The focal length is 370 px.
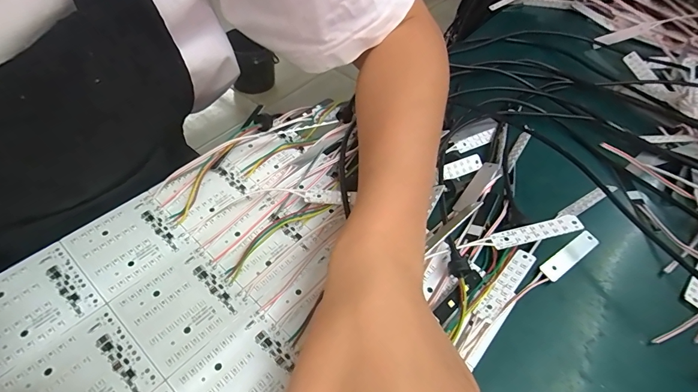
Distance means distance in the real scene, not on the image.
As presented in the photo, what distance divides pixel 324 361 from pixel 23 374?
0.156 meters

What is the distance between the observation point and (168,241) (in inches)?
9.21

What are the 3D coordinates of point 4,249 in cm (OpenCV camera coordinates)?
(-19.1, 2.9, 20.6)

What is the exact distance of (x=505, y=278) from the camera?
23.5 cm

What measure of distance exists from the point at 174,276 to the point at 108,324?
3.9 centimetres

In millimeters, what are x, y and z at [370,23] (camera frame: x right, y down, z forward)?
(14, -115, 248)

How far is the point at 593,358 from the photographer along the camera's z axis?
0.703 ft

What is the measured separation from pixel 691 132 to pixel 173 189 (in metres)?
0.439

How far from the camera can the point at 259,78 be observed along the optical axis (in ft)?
5.086

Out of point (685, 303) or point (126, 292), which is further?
point (685, 303)

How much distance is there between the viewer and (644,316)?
0.235 meters

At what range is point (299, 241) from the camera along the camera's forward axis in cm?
24.3

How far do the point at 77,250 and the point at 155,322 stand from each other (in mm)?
72

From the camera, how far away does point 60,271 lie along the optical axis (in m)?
0.214

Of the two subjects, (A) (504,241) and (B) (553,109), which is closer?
(A) (504,241)

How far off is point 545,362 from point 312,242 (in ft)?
0.503

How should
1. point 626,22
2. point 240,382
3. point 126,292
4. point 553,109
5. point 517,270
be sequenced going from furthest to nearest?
point 626,22 → point 553,109 → point 517,270 → point 126,292 → point 240,382

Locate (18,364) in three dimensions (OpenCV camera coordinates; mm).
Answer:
(-164, 84, 184)

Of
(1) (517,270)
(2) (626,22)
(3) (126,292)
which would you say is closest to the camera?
(3) (126,292)

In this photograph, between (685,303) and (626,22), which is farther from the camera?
(626,22)

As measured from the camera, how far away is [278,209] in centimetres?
25.7

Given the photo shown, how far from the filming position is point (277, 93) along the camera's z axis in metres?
1.562

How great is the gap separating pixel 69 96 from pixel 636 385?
324 millimetres
